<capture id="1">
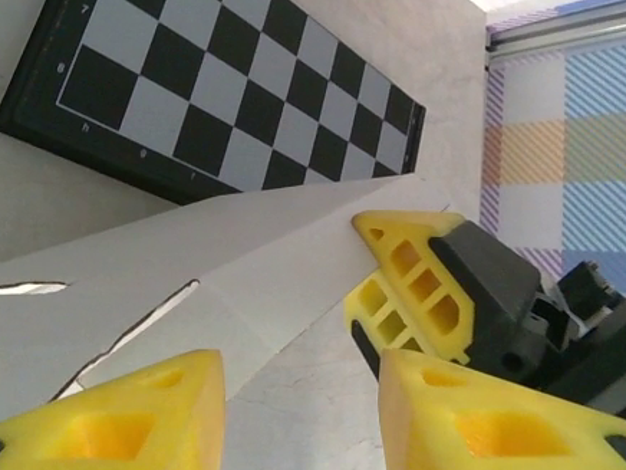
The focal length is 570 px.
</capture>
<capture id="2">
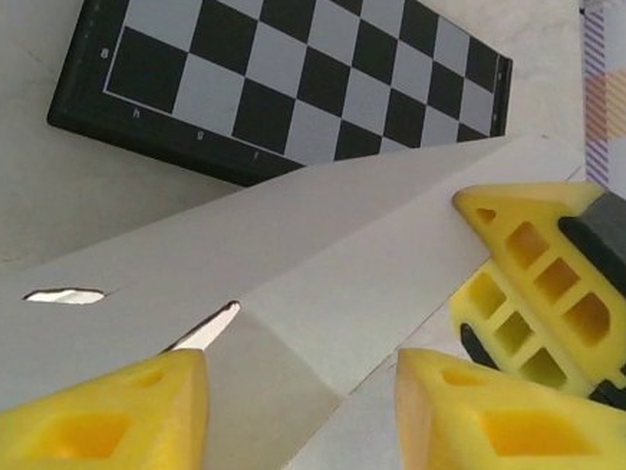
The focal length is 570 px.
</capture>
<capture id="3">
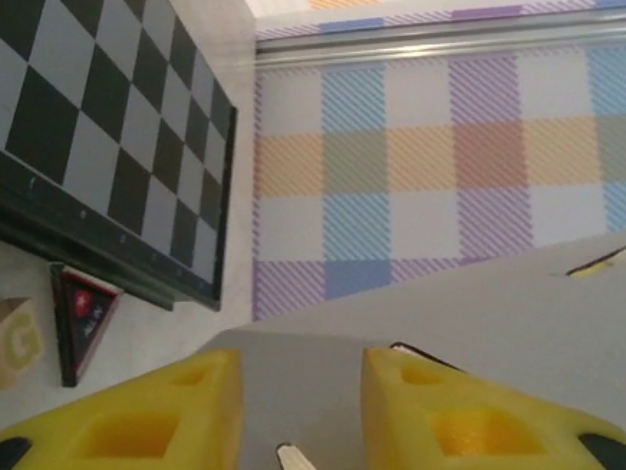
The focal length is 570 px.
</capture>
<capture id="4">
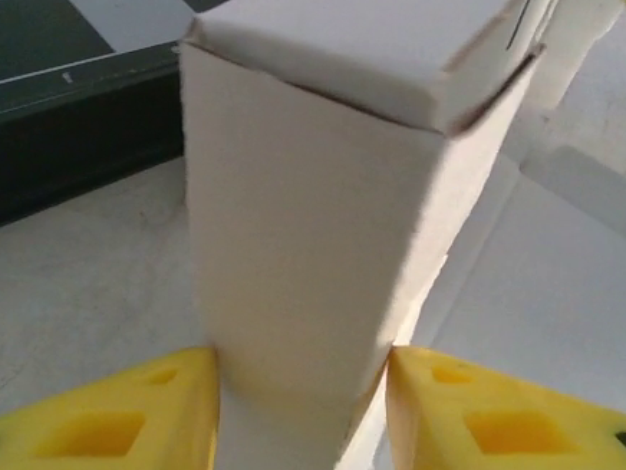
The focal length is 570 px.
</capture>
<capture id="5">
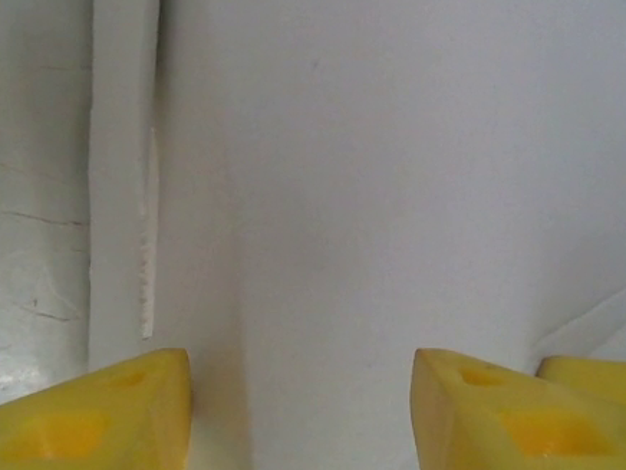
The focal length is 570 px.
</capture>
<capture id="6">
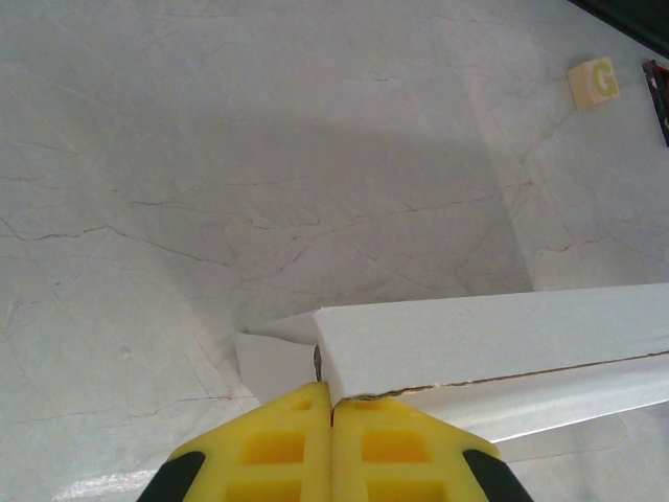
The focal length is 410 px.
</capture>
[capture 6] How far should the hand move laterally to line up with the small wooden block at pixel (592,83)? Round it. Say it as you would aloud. Right nineteen centimetres.
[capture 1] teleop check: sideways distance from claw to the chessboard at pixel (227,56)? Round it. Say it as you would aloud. Left five centimetres.
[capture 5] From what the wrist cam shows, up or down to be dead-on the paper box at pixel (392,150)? Up.
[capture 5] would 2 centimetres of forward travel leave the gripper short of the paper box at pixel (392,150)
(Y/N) Y.
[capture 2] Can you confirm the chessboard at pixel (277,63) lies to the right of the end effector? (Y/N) N.
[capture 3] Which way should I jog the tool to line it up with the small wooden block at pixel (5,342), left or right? Left.
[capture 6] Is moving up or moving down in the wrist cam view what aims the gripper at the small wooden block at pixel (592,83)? Up.
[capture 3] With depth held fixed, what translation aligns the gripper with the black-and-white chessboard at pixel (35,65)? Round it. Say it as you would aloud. Left eleven centimetres; up one centimetre.
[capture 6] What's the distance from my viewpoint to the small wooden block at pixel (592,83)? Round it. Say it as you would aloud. Twenty-nine centimetres.
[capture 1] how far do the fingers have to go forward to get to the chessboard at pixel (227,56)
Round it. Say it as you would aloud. Thirty-three centimetres.
